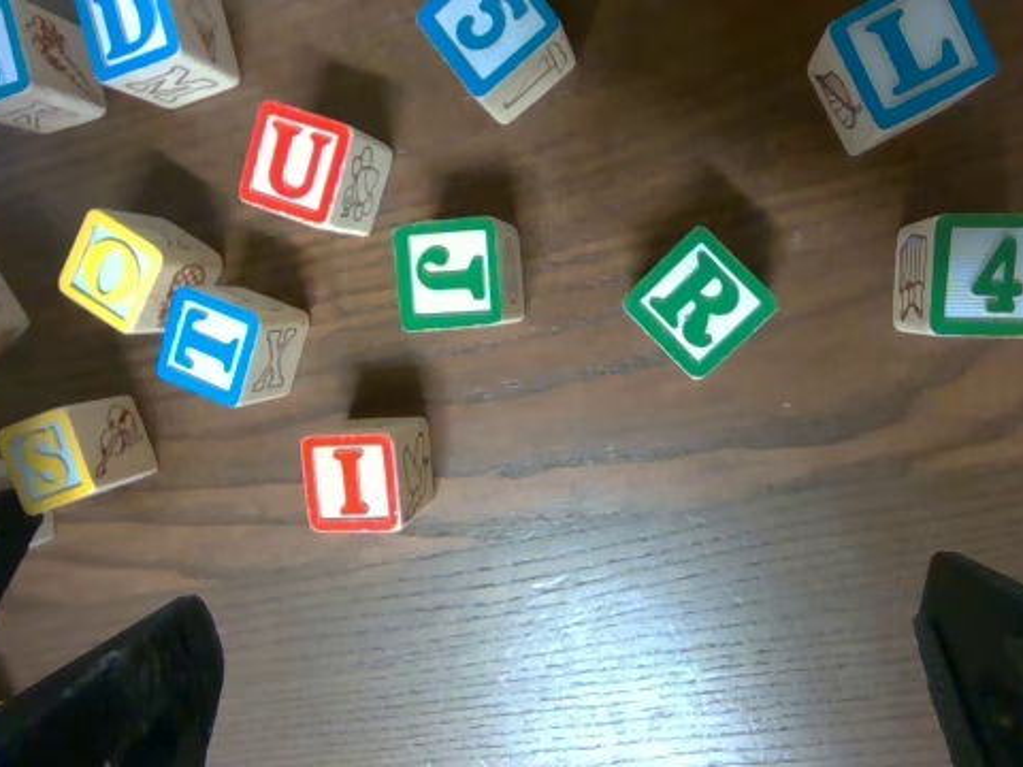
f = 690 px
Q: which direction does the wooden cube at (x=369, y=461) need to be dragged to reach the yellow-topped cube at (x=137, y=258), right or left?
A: Left
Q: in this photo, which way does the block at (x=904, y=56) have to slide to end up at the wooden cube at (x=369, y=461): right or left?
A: Left
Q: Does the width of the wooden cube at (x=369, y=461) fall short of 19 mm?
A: No
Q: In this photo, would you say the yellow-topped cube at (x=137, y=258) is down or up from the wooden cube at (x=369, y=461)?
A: Up
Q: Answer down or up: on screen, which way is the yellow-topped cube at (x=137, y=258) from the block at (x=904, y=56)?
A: Down
